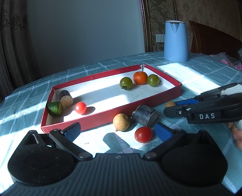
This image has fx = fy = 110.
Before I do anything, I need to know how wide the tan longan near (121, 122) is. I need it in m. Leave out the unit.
0.028
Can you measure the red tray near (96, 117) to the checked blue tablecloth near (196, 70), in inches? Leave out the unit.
17.8
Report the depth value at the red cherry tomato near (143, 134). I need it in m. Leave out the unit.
0.155
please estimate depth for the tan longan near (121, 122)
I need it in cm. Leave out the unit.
18.0
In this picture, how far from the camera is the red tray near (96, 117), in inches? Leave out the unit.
7.4
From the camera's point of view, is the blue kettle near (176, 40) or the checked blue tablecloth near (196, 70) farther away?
blue kettle
